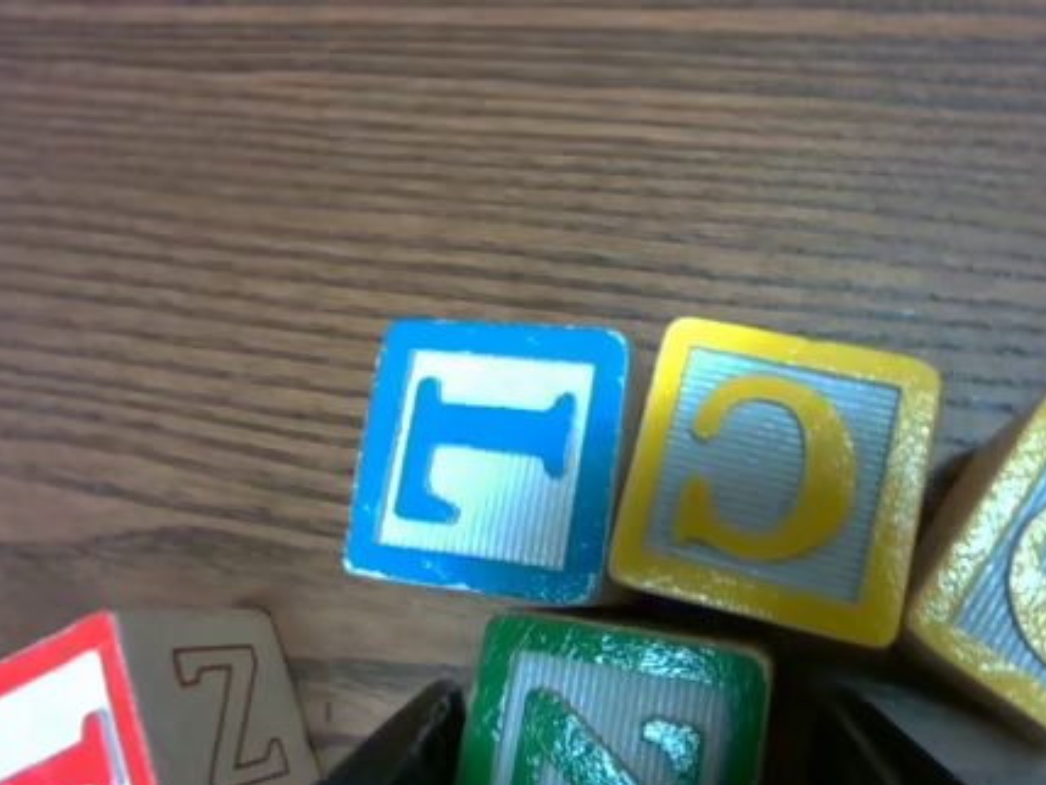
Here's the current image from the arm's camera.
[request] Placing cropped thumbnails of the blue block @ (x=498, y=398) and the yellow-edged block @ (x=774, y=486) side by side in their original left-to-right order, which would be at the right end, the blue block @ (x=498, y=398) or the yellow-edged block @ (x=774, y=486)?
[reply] the yellow-edged block
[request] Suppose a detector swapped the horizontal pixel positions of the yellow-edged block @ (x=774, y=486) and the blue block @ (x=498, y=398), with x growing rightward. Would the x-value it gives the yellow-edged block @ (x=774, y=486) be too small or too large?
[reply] too small
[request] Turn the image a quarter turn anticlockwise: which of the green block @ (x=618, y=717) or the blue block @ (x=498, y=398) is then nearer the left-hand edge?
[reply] the blue block
